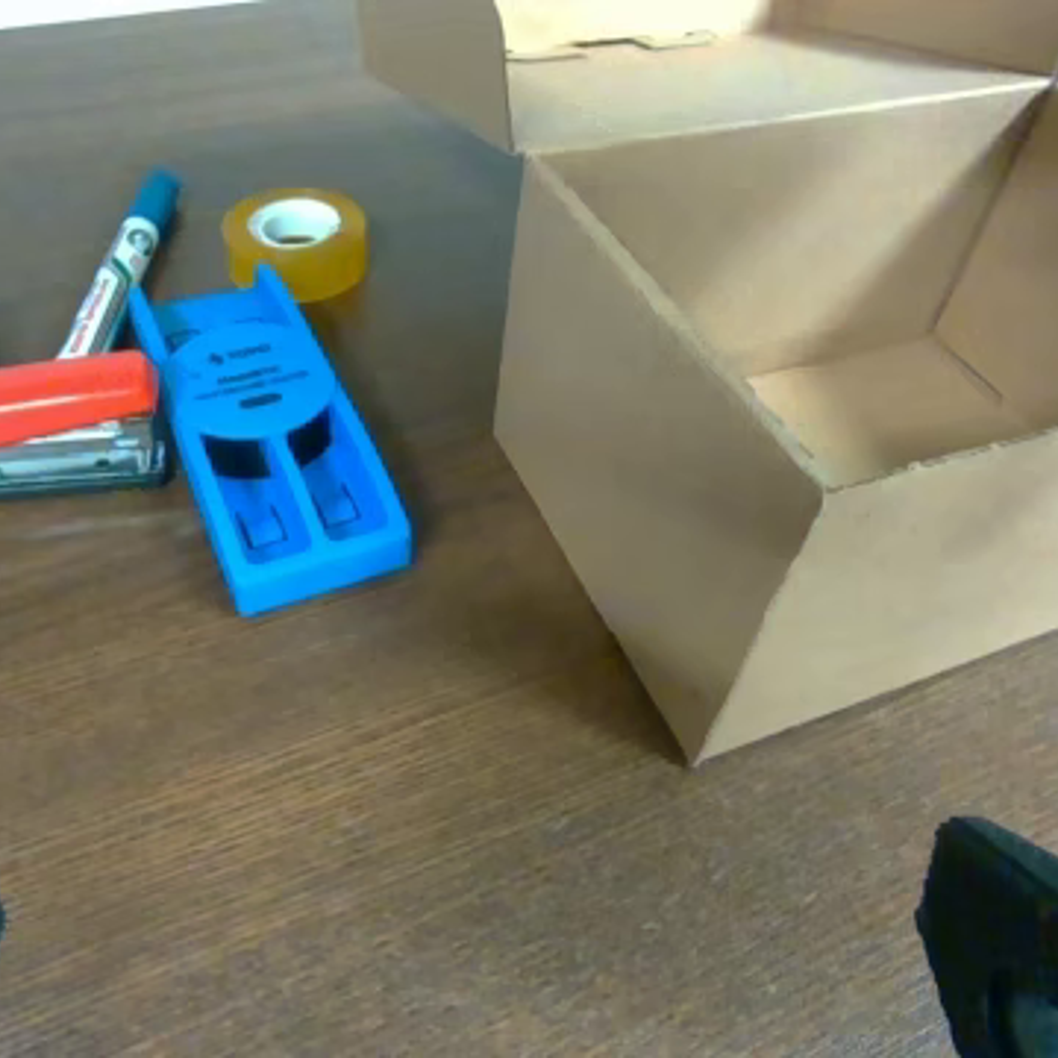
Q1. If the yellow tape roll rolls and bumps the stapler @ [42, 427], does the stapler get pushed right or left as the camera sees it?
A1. left

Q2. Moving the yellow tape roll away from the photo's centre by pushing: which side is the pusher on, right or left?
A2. right

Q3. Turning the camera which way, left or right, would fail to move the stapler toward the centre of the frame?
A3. right

